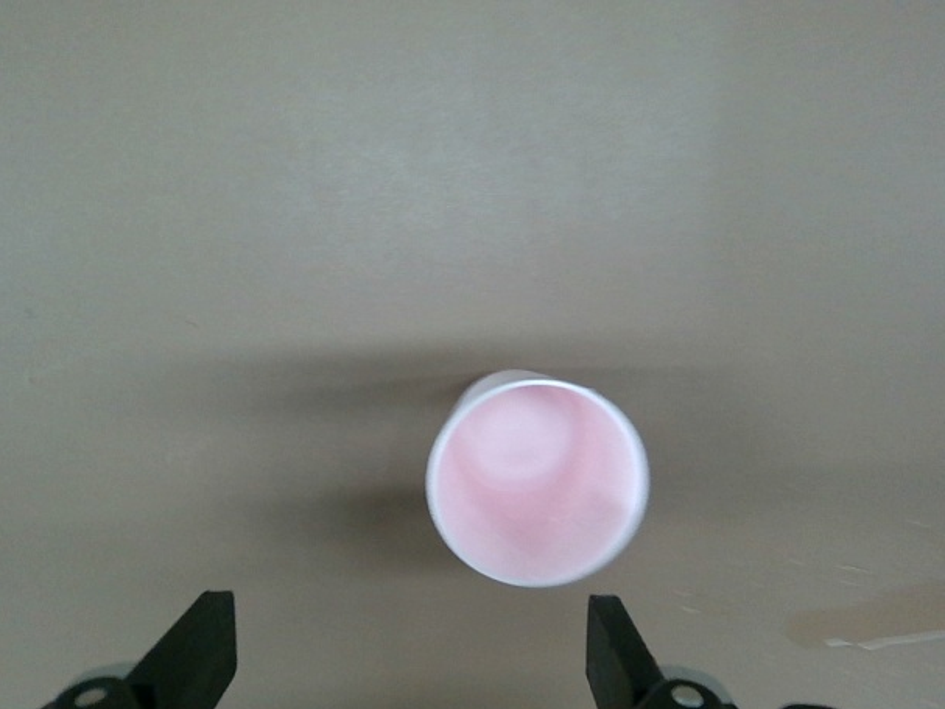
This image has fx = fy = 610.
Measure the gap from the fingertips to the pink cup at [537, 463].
Looks like 13.7 cm.
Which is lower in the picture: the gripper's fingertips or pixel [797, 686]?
In the picture, pixel [797, 686] appears lower than the gripper's fingertips.
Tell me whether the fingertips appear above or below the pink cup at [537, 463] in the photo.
The fingertips appear below the pink cup at [537, 463] in the photo.
